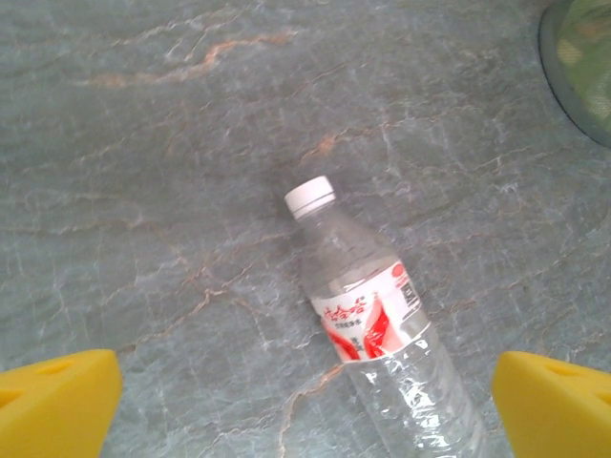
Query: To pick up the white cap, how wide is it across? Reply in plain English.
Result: I'd say 1.8 cm.
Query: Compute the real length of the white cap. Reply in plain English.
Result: Approximately 3.1 cm.
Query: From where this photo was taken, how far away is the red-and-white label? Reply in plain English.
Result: That's 22.7 cm.
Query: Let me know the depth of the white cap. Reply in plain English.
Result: I'd say 24.6 cm.
